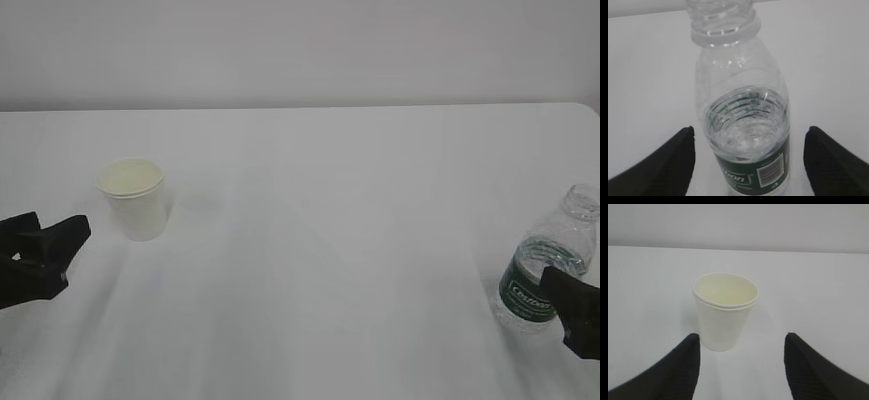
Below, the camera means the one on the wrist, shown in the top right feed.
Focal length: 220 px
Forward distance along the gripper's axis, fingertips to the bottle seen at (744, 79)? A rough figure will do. Close to 19 centimeters.
